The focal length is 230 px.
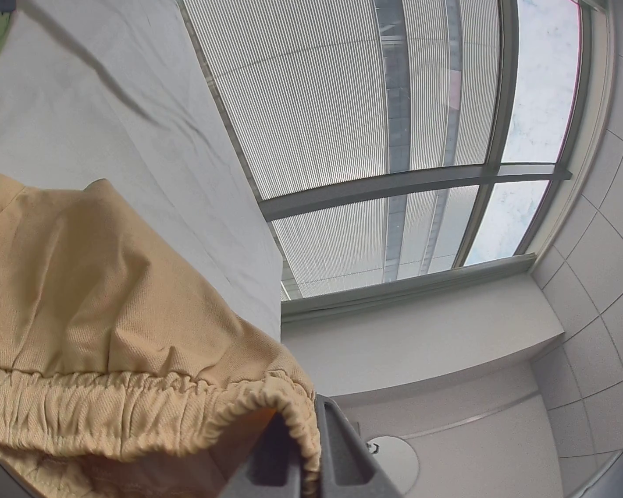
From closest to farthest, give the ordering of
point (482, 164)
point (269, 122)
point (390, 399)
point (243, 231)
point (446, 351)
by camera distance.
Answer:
point (243, 231) < point (269, 122) < point (482, 164) < point (446, 351) < point (390, 399)

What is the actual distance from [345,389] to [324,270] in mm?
994

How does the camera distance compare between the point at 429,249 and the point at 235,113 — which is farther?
the point at 429,249

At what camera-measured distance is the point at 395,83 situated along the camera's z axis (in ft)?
3.384

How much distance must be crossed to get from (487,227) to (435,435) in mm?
2050

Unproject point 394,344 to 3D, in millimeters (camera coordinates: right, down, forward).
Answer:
(717, 799, 1763)

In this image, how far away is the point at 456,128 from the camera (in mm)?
1217

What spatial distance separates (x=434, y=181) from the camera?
53.13 inches

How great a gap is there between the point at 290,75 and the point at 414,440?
2980 mm

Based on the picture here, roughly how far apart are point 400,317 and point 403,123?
1.539m

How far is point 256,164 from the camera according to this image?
127.0 centimetres

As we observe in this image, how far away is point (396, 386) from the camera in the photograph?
156.7 centimetres

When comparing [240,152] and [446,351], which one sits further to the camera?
[446,351]

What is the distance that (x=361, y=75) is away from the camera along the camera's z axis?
995 millimetres

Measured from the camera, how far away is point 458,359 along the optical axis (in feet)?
5.149

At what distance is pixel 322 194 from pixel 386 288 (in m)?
1.035

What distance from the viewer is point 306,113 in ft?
3.640

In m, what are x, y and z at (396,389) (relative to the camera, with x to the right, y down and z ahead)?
(0.741, 1.174, 1.634)

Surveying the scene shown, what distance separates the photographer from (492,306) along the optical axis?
1.798 metres

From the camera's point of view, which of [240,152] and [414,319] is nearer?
[240,152]

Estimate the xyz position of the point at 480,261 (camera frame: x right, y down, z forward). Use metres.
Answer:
(1.762, 0.084, 2.045)

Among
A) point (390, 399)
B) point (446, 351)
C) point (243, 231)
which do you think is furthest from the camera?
point (390, 399)

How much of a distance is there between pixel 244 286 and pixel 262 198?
0.749 m
